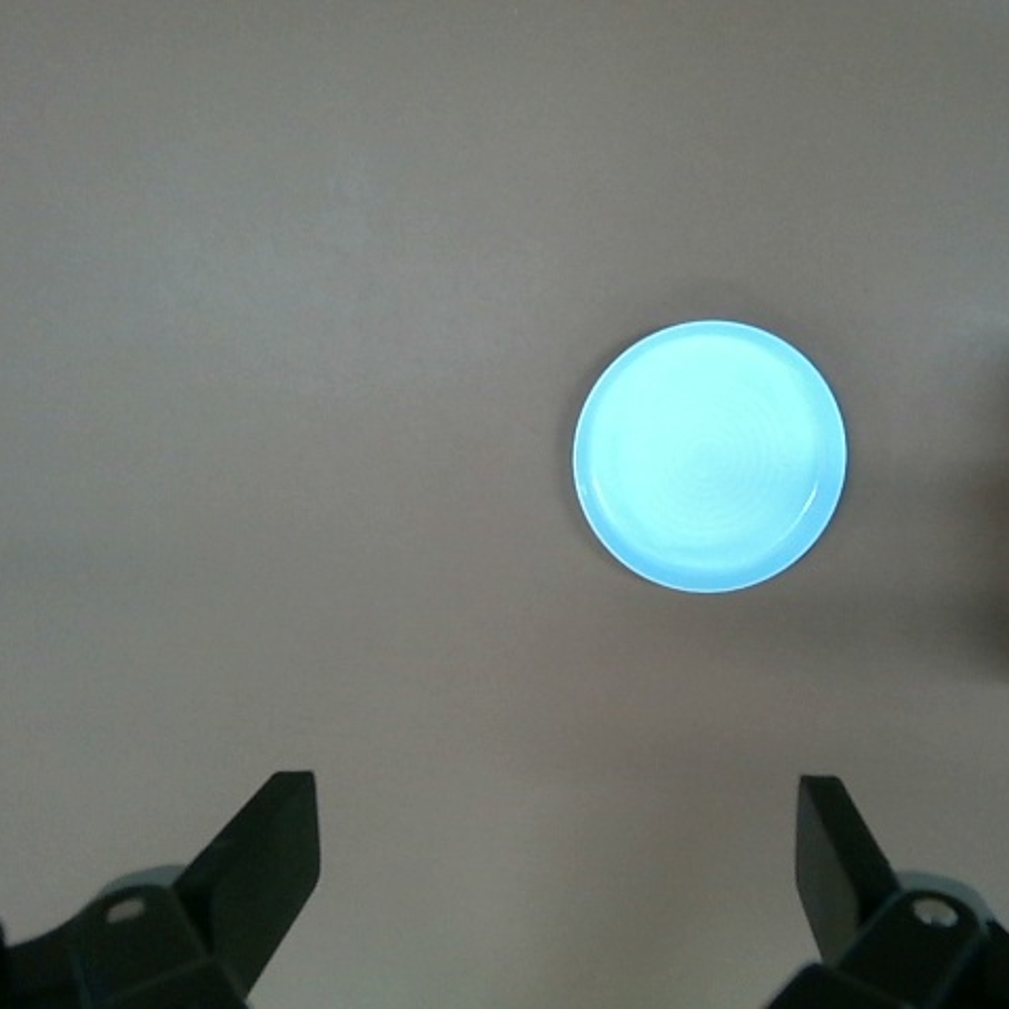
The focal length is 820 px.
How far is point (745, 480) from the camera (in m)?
0.57
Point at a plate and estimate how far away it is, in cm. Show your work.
Position in the image: (711, 450)
Edge pixels: (574, 456), (846, 456)
Size in pixels = 846 - 574 = 272 px
Actual size ≈ 18.5 cm
Depth = focal length × actual size / size in pixels = 820 × 18.5 / 272 = 55.8 cm
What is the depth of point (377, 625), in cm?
59.4
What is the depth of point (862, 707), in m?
0.60
